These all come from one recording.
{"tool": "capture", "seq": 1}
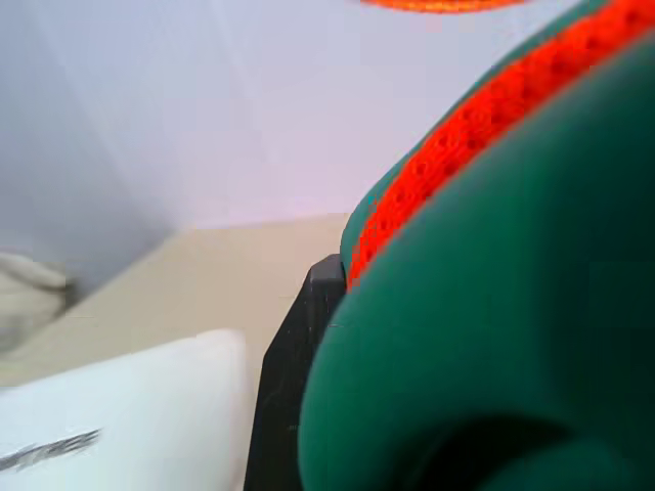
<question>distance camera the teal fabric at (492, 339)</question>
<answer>57 millimeters.</answer>
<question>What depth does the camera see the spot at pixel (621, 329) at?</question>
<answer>55 millimeters.</answer>
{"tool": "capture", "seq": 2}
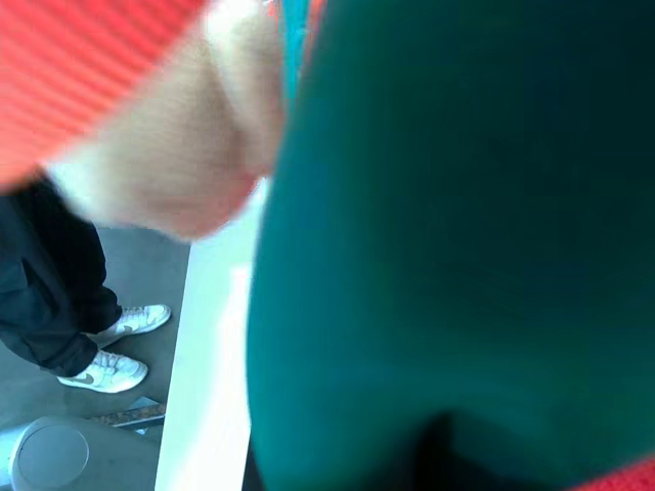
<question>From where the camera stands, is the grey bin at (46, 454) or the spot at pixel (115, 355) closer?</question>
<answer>The grey bin at (46, 454).</answer>
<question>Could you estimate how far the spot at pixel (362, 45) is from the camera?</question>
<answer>44 millimeters.</answer>
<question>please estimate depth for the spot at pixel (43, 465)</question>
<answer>325 millimeters.</answer>
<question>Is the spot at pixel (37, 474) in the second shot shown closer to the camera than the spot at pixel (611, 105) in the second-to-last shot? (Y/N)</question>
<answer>N.</answer>
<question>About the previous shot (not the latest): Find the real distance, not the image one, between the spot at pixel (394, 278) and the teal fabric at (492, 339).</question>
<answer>16 millimeters.</answer>
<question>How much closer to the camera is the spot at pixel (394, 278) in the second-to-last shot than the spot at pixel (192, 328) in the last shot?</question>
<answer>244 millimeters.</answer>
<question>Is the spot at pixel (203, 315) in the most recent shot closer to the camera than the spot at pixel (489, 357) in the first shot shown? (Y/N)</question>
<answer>N.</answer>
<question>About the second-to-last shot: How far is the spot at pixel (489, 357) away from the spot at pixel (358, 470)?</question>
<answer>25 millimeters.</answer>
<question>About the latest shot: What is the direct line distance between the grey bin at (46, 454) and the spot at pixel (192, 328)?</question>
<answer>173 millimeters.</answer>
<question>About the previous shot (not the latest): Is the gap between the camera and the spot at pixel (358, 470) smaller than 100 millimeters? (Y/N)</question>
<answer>Y.</answer>
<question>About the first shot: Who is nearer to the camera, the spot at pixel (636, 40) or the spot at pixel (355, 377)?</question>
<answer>The spot at pixel (636, 40).</answer>
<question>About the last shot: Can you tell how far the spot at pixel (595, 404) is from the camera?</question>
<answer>57 millimeters.</answer>
